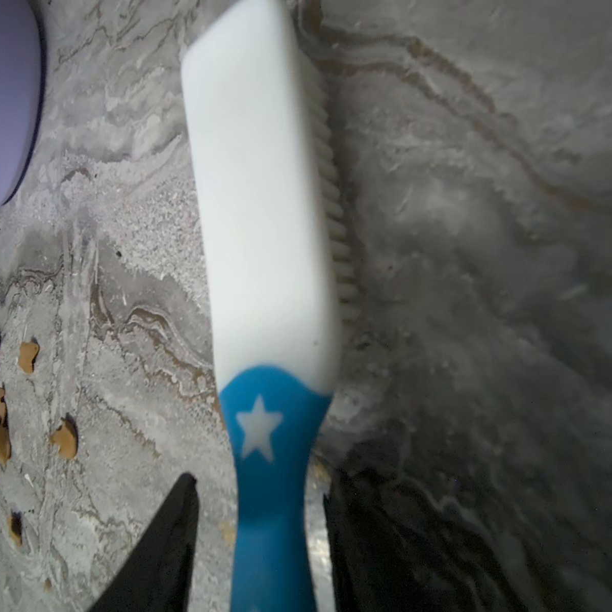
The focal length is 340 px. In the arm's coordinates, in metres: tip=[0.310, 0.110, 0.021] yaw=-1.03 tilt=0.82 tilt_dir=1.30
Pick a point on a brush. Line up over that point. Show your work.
Brush: at (261, 212)
Where the gripper would land: (295, 475)
Error right in the image ≈ 0.011 m, ignoring height (the point only appears left of the landing spot because of the viewpoint)
Error up in the image ≈ 0.068 m
Image right, in the arm's axes = (cos(yaw), sin(yaw)) = (cos(-1.03), sin(-1.03)) = (0.515, -0.857)
Image up, in the arm's axes = (-sin(yaw), cos(yaw)) = (0.857, 0.515)
Move = error right × image right + error up × image up = 0.011 × (0.515, -0.857) + 0.068 × (0.857, 0.515) = (0.064, 0.026) m
Goal = tip + move = (0.310, 0.110) + (0.064, 0.026) = (0.374, 0.136) m
Distance to move = √(0.064² + 0.026²) = 0.069 m
Lined up before moving (within 0.02 m)? 0.069 ≥ 0.02, so no
